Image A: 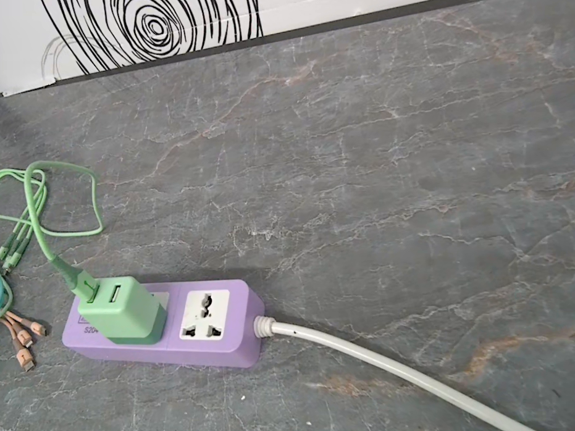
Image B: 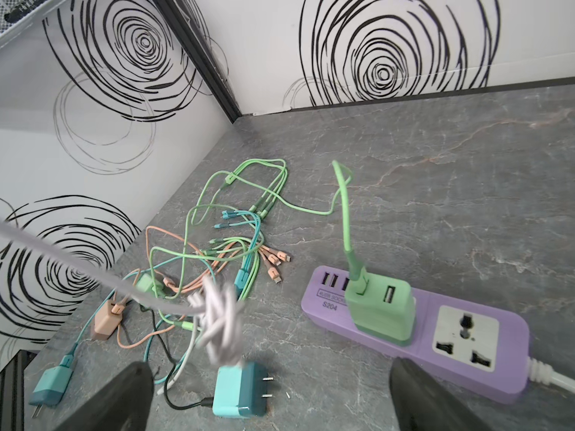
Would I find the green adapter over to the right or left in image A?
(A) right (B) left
(B)

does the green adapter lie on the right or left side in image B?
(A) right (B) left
(A)

